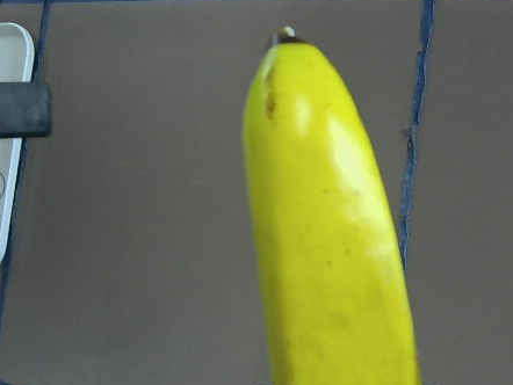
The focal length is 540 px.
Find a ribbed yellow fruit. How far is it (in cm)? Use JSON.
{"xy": [338, 317], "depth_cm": 12.1}
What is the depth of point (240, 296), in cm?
43.9
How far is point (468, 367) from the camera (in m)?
0.36
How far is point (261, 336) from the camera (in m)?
0.43
